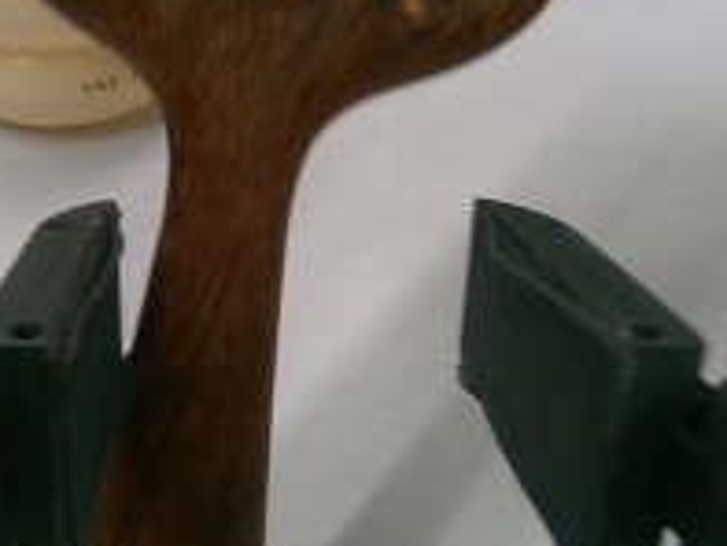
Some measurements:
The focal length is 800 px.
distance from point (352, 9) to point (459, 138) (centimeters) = 17.8
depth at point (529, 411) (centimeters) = 9.0
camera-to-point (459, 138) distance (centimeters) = 27.9
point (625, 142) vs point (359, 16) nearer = point (359, 16)
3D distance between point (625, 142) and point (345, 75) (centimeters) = 19.6
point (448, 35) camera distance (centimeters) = 11.1
